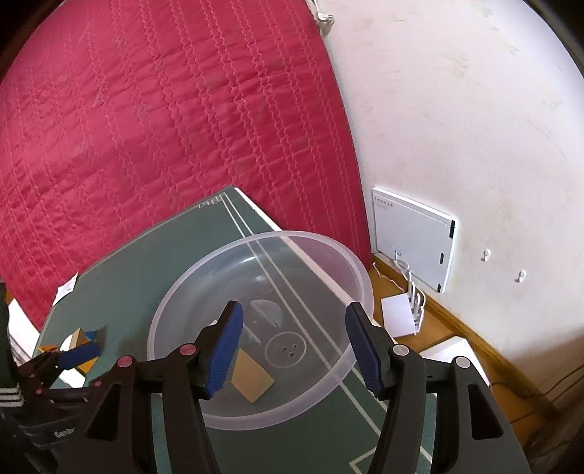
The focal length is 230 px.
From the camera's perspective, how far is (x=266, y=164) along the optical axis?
0.710 meters

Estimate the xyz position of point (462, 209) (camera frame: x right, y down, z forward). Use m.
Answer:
(0.497, -0.111, 0.516)

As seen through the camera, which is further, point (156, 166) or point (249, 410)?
point (156, 166)

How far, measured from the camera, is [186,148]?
585 millimetres

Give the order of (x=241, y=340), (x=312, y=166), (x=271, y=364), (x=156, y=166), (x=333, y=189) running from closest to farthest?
(x=271, y=364)
(x=241, y=340)
(x=156, y=166)
(x=312, y=166)
(x=333, y=189)

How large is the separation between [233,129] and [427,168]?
0.619m

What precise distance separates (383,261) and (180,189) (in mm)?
932

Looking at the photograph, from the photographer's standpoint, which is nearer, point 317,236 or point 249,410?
point 249,410

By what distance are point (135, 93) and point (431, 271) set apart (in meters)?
1.191

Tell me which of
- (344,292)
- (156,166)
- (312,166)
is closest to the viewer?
(344,292)

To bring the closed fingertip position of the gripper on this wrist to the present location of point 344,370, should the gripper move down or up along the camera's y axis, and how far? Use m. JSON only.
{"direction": "down", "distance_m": 0.041}

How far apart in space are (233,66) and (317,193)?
0.557 metres

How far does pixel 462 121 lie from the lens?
38.0 centimetres

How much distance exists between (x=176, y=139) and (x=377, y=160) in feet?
2.319

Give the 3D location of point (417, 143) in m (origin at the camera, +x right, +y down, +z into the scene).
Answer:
(0.381, -0.319, 0.563)

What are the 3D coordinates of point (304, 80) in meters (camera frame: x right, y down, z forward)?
(0.042, -0.587, 0.630)

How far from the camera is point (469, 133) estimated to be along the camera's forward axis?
1.248ft

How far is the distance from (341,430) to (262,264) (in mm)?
214

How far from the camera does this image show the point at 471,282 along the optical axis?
1.881ft

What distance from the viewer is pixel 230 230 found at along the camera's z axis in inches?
15.89

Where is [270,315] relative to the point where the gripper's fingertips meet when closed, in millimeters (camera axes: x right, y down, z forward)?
(-24, 32, 88)

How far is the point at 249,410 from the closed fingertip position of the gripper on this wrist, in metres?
0.099

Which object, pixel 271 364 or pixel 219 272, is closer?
pixel 271 364

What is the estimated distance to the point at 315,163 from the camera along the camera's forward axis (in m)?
0.778

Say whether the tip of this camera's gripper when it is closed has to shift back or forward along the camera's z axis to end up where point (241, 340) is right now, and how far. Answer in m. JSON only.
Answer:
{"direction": "forward", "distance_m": 0.071}

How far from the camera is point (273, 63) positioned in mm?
562

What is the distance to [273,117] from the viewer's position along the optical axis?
25.67 inches
